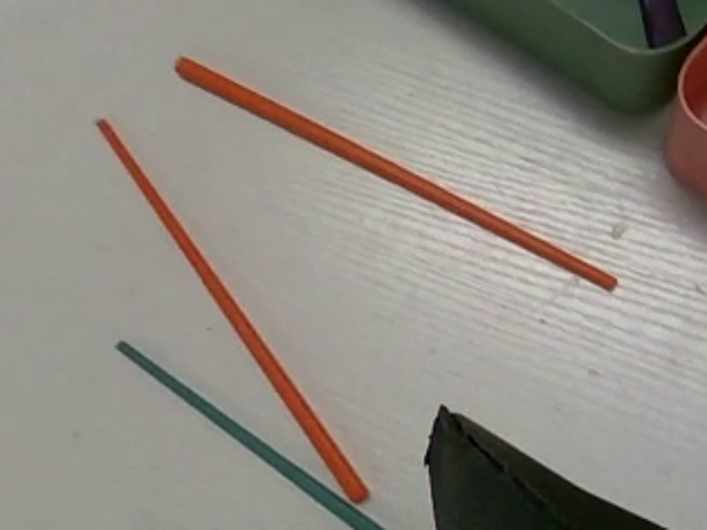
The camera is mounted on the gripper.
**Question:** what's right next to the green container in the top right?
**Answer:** A pinkish-red container sits right beside it.

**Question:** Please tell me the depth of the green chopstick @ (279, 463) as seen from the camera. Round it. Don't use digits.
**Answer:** thirty-two centimetres

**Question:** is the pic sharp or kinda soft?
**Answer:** a bit soft and grainy

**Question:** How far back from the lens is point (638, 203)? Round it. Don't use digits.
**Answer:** thirty-one centimetres

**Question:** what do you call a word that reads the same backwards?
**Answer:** a palindrome

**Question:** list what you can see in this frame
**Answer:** Two orange sticks, a teal stick, a green container holding something dark purple, part of a pinkish container, and a black gripper tip on a white surface.

